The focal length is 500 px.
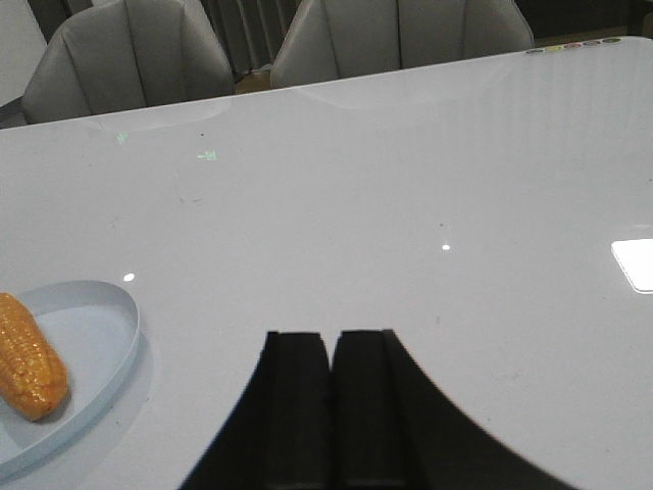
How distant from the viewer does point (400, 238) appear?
0.43 meters

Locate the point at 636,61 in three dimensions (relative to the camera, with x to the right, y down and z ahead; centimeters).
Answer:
(42.6, -23.3, 69.0)

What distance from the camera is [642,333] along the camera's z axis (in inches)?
12.03

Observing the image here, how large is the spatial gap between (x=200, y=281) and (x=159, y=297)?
0.116 ft

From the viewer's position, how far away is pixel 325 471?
75mm

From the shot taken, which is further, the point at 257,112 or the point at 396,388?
the point at 257,112

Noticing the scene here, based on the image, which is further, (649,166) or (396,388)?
(649,166)

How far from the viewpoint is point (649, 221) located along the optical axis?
39.5 centimetres

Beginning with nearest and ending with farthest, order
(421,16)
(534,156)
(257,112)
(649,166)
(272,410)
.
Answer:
1. (272,410)
2. (649,166)
3. (534,156)
4. (257,112)
5. (421,16)

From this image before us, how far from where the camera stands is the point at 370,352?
105 mm

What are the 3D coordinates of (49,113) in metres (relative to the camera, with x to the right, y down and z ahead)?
(-0.609, -0.265, 1.128)

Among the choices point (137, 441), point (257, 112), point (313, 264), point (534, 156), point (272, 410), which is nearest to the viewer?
point (272, 410)

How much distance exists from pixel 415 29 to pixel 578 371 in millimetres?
818

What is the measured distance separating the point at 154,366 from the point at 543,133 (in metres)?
0.46

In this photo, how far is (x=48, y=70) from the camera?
44.29 inches

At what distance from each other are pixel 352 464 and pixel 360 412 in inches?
0.46

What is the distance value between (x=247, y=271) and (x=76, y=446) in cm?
17.8

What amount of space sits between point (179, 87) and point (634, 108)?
3.035ft

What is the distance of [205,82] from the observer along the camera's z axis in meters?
1.10

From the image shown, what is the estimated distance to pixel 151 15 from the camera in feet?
3.70

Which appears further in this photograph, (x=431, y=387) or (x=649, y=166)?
(x=649, y=166)

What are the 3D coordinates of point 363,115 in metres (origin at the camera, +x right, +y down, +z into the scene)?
(0.056, -0.163, 0.698)

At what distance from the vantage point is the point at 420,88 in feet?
2.46
